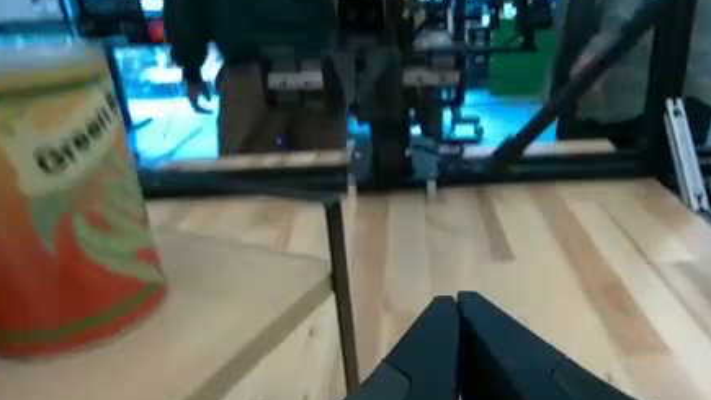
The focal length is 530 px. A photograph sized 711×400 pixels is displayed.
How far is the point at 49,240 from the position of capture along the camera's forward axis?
0.182 meters

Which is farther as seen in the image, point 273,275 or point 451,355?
point 273,275

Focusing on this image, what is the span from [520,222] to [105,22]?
4388 mm

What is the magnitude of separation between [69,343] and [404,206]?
1.687 feet

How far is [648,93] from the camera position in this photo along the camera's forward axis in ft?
2.230

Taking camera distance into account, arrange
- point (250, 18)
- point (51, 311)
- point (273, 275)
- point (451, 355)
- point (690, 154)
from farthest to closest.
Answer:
point (250, 18) → point (690, 154) → point (273, 275) → point (51, 311) → point (451, 355)

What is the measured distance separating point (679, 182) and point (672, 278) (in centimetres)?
23.1

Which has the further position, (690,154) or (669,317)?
(690,154)

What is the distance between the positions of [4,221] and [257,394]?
250mm

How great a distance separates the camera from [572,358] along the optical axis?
1.252 feet

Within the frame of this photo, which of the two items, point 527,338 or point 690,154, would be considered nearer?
point 527,338

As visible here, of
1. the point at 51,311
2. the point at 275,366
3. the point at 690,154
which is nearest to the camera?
the point at 51,311

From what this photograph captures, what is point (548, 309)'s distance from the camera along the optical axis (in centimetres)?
44.3

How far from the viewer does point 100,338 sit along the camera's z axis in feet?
0.655

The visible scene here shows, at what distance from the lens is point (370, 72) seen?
0.447 metres

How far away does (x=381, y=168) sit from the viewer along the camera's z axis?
0.737m

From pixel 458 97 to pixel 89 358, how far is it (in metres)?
0.378

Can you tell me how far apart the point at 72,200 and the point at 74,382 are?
0.061 metres

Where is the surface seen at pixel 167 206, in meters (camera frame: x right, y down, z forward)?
(-0.251, 0.010, 0.741)

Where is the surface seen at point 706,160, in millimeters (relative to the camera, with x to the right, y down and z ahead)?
(493, -56, 698)

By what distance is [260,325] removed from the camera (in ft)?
0.666

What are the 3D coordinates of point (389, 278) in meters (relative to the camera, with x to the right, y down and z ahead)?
(0.035, 0.077, 0.515)

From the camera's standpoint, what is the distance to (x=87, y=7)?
4200mm
